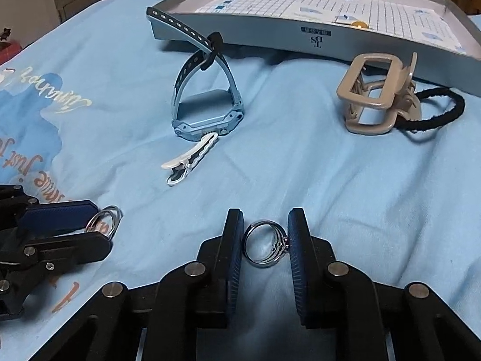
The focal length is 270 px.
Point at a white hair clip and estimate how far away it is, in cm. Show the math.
Location: (189, 162)
Edges: (169, 174), (218, 140)
Span in the image = sqrt((218 - 169)**2 + (174 - 140)**2) = 60 px
Physical span ~ 3.8 cm
Distance = focal length * physical span / span in the image = 270 * 3.8 / 60 = 17.1 cm
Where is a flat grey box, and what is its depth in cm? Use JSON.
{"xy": [348, 36], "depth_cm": 18.9}
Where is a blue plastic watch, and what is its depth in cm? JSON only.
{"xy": [207, 102], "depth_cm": 21.1}
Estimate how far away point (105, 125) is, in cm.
19.9
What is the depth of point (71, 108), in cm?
21.3
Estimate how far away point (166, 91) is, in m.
0.230
